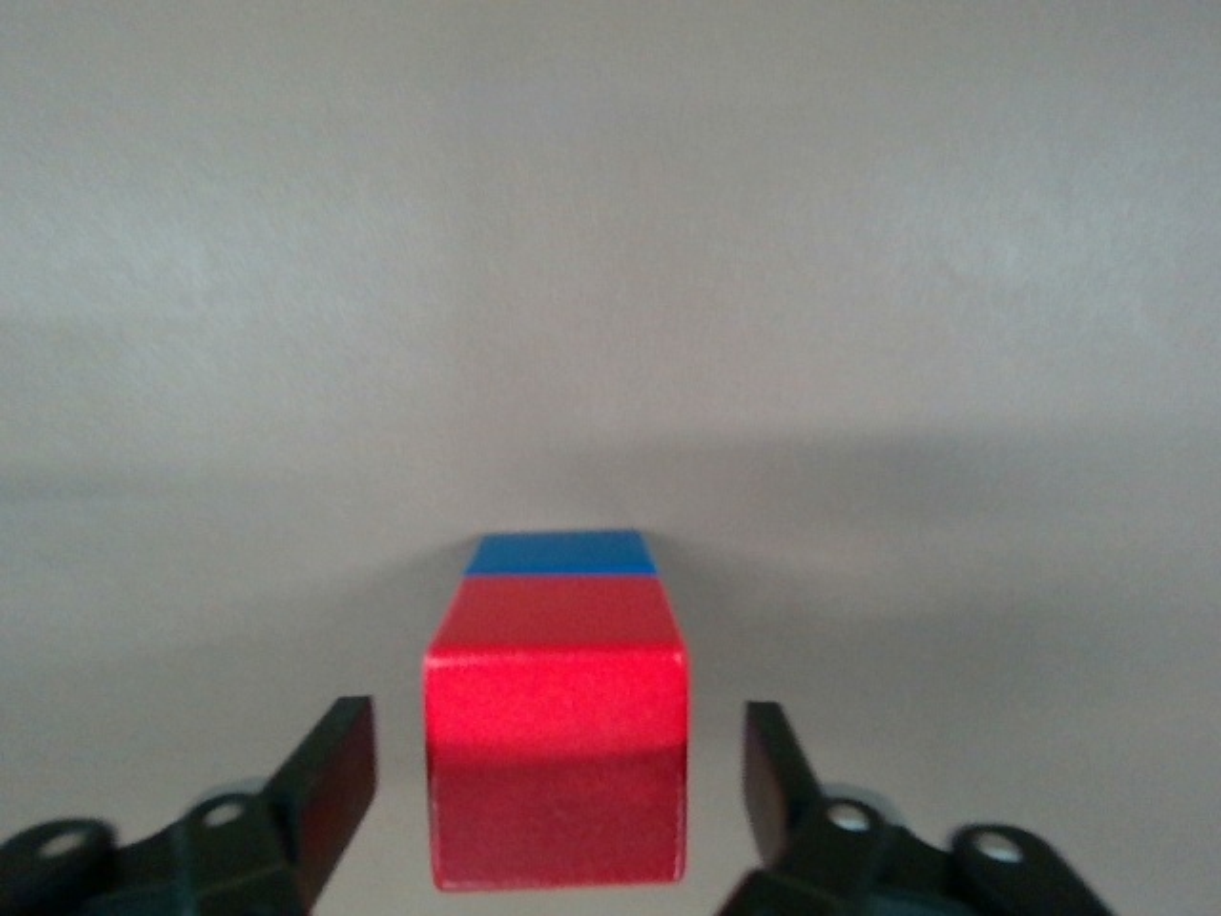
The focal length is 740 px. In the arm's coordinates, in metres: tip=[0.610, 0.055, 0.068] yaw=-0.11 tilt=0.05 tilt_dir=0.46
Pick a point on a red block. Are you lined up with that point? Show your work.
Red block: pixel (558, 752)
Going straight down, the gripper lands at: (566, 729)
Offset right in the picture: about -0.001 m
Offset up in the picture: about 0.010 m, ignoring height (the point only appears below the landing spot because of the viewpoint)
Picture right, in the arm's axes = (cos(yaw), sin(yaw)) = (cos(-0.11), sin(-0.11)) = (0.994, -0.110)
Picture up, in the arm's axes = (-sin(yaw), cos(yaw)) = (0.110, 0.994)
Move = offset right * picture right + offset up * picture up = -0.001 * (0.994, -0.110) + 0.010 * (0.110, 0.994) = (0.000, 0.010) m
Target = tip + move = (0.610, 0.055) + (0.000, 0.010) = (0.610, 0.065) m
Length of the move = sqrt(0.000^2 + 0.010^2) = 0.010 m
Lined up (within 0.02 m)? 0.010 < 0.02, so yes
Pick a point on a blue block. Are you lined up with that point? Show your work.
Blue block: pixel (561, 554)
Going straight down, the gripper lands at: (566, 729)
Offset right in the picture: about -0.001 m
Offset up in the picture: about 0.031 m
Picture right, in the arm's axes = (cos(yaw), sin(yaw)) = (cos(-0.11), sin(-0.11)) = (0.994, -0.110)
Picture up, in the arm's axes = (-sin(yaw), cos(yaw)) = (0.110, 0.994)
Move = offset right * picture right + offset up * picture up = -0.001 * (0.994, -0.110) + 0.031 * (0.110, 0.994) = (0.002, 0.031) m
Target = tip + move = (0.610, 0.055) + (0.002, 0.031) = (0.612, 0.086) m
Length of the move = sqrt(0.002^2 + 0.031^2) = 0.031 m
Lined up (within 0.02 m)? 0.031 >= 0.02, so no
